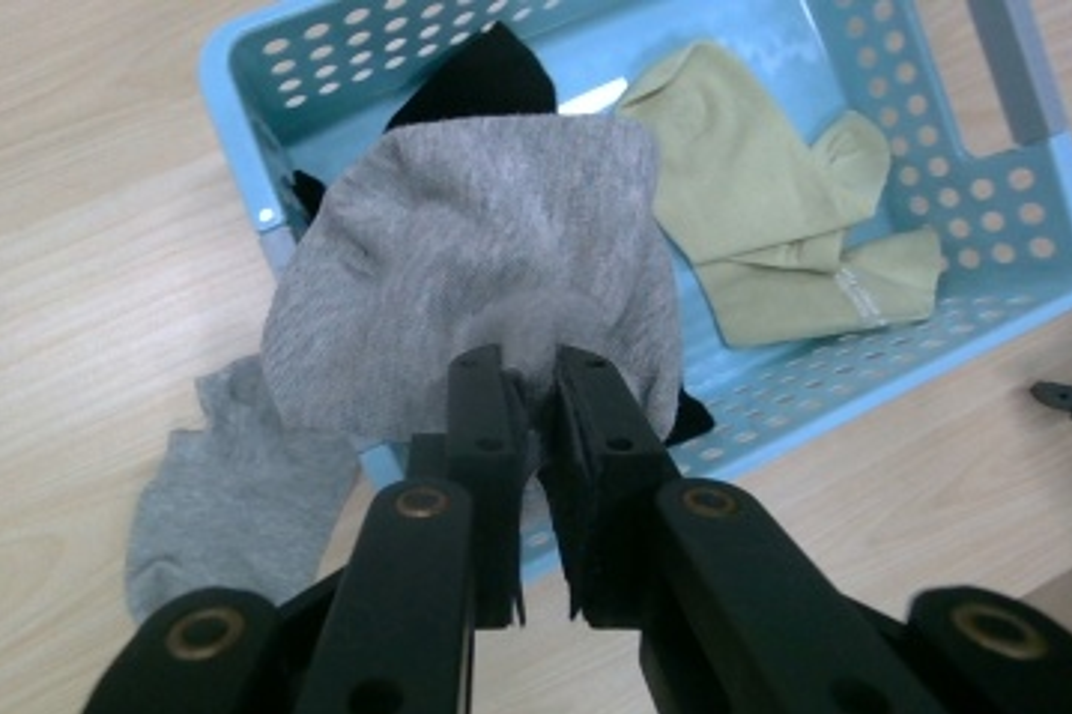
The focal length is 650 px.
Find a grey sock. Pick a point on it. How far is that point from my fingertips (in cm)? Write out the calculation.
Where the fingertips would meet: at (518, 401), depth ≈ 11.4 cm
Grey sock: at (240, 503), depth ≈ 28.1 cm
Forward = object depth − fingertip depth = 28.1 − 11.4 = 16.7 cm
Right of the fingertips ≈ -10.7 cm
Down from the fingertips ≈ 5.5 cm
Total distance = √(forward² + right² + down²) = √(16.7² + (-10.7)² + 5.5²) = 20.6 cm
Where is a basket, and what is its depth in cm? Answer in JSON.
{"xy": [315, 67], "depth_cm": 24.7}
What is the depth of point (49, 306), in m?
0.277
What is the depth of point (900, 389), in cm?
24.6
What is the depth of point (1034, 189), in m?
0.262
